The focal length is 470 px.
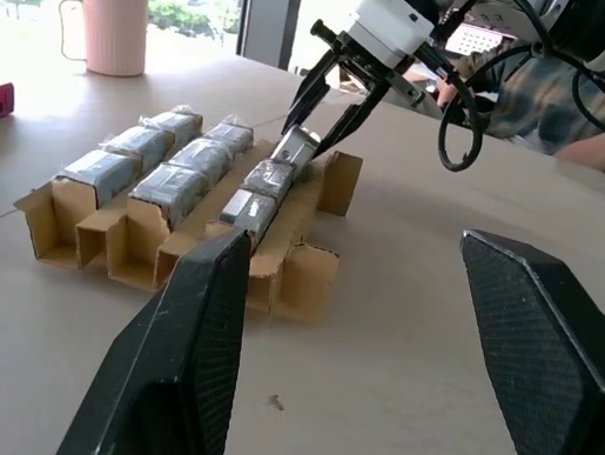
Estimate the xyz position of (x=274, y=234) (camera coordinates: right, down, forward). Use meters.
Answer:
(-0.016, 0.004, 0.266)

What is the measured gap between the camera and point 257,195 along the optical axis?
278 millimetres

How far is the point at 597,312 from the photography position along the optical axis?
67 millimetres

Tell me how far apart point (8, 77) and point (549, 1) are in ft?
1.69

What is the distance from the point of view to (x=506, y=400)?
8.1 cm

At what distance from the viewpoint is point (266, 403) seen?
0.20m

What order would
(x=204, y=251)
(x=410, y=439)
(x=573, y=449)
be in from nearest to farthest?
(x=573, y=449), (x=204, y=251), (x=410, y=439)

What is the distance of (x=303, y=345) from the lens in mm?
241

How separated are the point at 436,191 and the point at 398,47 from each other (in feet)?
0.60

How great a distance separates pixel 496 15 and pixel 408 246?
18.3cm

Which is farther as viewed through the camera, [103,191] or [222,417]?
[103,191]

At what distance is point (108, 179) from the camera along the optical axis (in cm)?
25.7

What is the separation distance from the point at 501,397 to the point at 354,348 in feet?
0.54

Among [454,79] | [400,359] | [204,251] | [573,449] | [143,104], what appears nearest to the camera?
[573,449]

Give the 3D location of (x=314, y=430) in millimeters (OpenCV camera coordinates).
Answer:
(5, 87, 199)

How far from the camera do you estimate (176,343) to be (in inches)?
2.51

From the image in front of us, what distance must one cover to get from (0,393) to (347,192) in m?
0.26

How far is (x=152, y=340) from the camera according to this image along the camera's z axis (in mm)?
66

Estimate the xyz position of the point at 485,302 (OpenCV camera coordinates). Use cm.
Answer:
(3.6, 1.5, 9.1)

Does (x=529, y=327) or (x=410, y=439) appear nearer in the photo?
(x=529, y=327)

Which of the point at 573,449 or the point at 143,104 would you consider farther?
the point at 143,104

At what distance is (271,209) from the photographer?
275 millimetres

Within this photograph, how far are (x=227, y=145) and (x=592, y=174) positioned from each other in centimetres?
53.6
